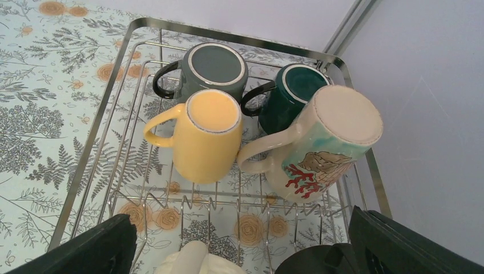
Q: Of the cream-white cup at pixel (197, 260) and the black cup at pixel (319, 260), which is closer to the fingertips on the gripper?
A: the cream-white cup
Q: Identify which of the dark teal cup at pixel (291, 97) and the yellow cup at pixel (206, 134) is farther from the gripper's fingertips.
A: the dark teal cup
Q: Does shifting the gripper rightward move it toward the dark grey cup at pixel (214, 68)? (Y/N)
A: N
